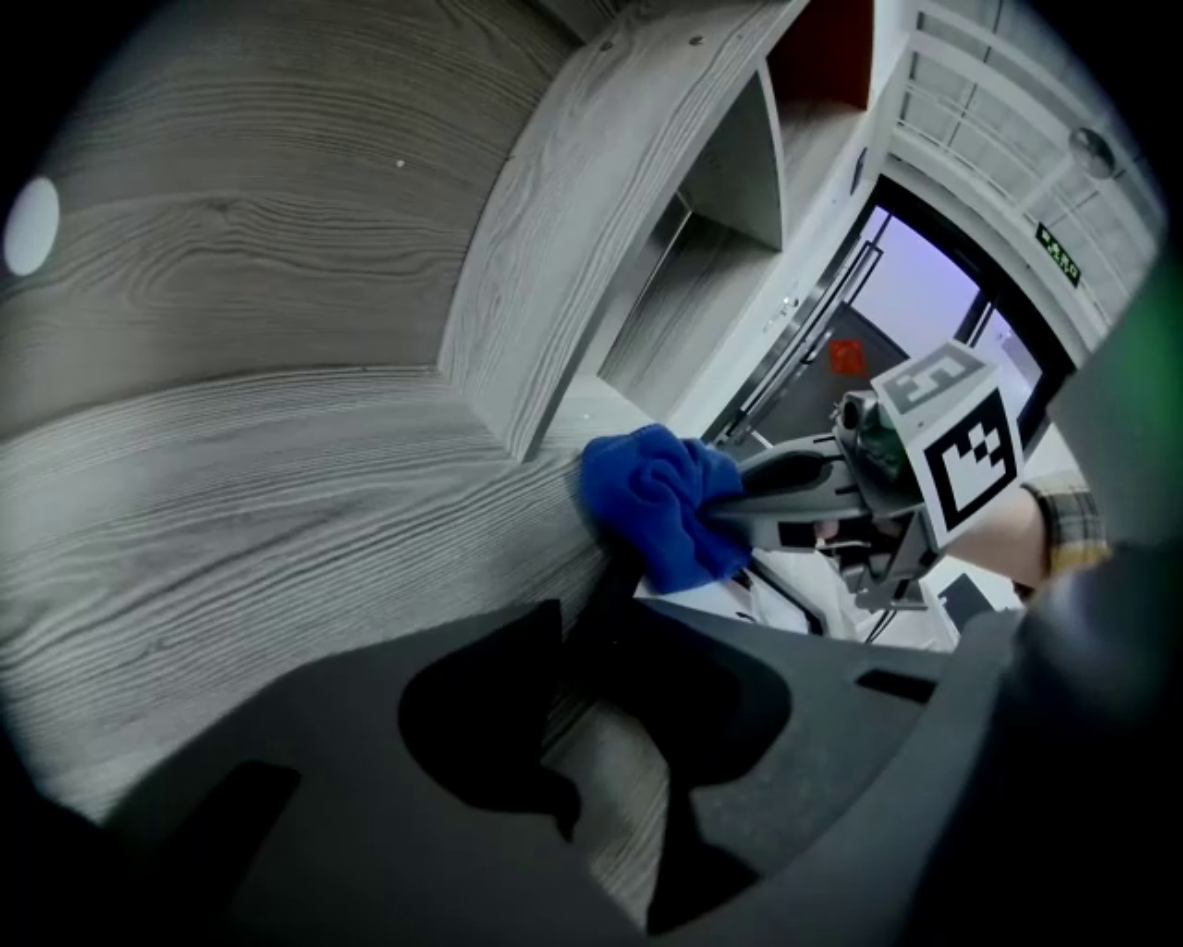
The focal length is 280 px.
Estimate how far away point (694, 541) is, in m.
0.154
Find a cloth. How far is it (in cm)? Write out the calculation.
Position in the image: (647, 481)
Edges: (646, 428), (684, 588)
Span in the image = √((684 − 646)² + (588 − 428)²) = 164 px
Actual span ≈ 9.8 cm
Distance = focal length × actual span / span in the image = 280 × 9.8 / 164 = 16.7 cm
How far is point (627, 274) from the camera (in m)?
0.117
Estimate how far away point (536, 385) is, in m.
0.153
